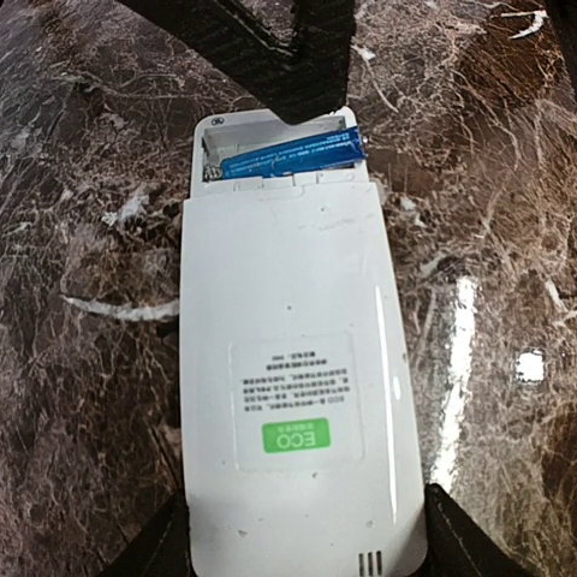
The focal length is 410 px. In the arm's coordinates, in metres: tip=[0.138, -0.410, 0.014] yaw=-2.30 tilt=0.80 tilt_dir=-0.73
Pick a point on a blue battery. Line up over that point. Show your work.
Blue battery: at (335, 149)
Where the gripper would land: (310, 508)
Error right in the image ≈ 0.009 m
Error up in the image ≈ 0.092 m
Image right, in the arm's axes = (cos(yaw), sin(yaw)) = (cos(-2.30), sin(-2.30)) = (-0.666, -0.746)
Image up, in the arm's axes = (-sin(yaw), cos(yaw)) = (0.746, -0.666)
Move = error right · image right + error up · image up = 0.009 · (-0.666, -0.746) + 0.092 · (0.746, -0.666) = (0.063, -0.068) m
New position = tip + move = (0.138, -0.410) + (0.063, -0.068) = (0.201, -0.478) m
Distance to move = √(0.063² + (-0.068)²) = 0.093 m
Lined up already (within 0.02 m)? 0.093 ≥ 0.02, so no
